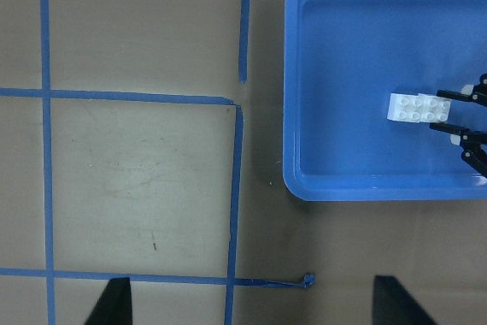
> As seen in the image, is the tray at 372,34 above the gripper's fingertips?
Yes.
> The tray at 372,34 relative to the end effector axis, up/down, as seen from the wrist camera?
Target offset 146 millimeters up.
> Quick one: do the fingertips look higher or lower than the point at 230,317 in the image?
The fingertips are higher in the image.
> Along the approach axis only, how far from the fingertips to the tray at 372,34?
Roughly 338 millimeters ahead of the tips.
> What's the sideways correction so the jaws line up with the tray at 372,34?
164 millimeters right or so.
